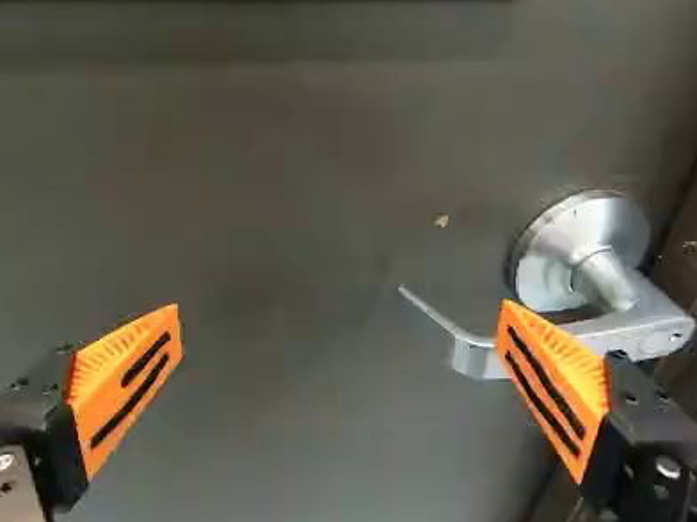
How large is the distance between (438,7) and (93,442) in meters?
0.205

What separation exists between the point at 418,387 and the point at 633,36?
0.251 meters

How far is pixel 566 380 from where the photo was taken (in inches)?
5.43

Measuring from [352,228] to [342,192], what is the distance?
0.023 metres

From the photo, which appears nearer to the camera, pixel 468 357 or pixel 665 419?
pixel 665 419

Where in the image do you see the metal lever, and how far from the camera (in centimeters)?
(646, 329), 21.1 centimeters

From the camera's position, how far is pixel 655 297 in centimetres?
22.5

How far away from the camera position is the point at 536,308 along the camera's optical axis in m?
0.279

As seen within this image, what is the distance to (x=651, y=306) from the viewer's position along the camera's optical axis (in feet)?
0.721

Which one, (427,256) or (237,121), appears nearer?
(237,121)

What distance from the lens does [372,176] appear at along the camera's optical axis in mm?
214

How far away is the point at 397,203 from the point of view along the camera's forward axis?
0.744ft

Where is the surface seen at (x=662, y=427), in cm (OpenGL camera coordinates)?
(8.4, -4.4, -12.2)

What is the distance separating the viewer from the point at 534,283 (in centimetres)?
26.7

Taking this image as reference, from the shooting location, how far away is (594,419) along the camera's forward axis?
125mm

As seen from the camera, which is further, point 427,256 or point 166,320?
point 427,256

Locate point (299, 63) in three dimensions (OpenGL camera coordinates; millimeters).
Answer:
(-21, 86, -175)

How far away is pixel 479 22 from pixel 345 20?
2.39 inches
